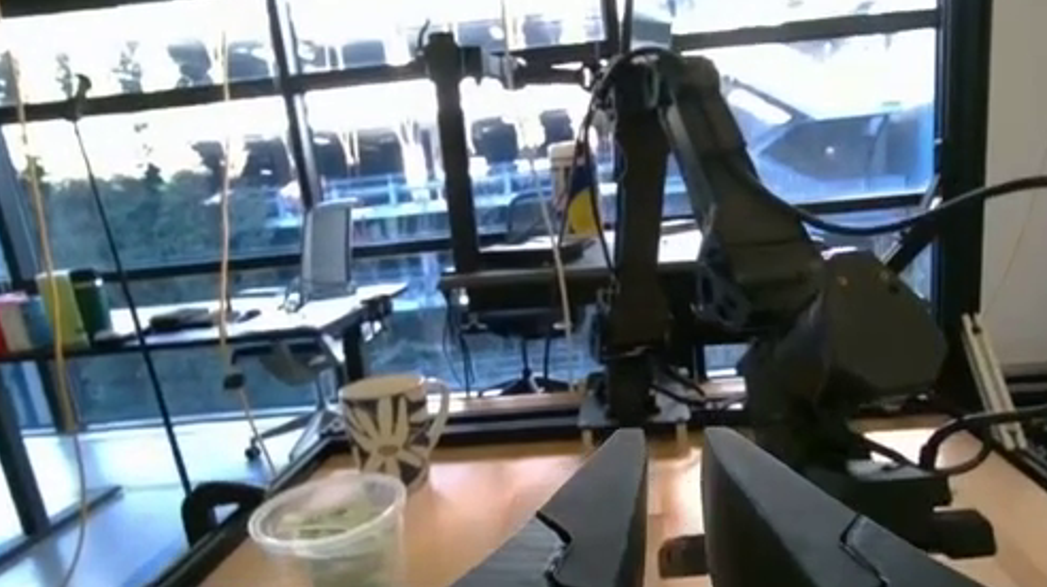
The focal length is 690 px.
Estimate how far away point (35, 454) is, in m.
3.222
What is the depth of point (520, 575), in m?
0.062
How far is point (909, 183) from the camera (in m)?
3.152
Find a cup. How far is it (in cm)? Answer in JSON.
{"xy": [360, 502], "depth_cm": 52.2}
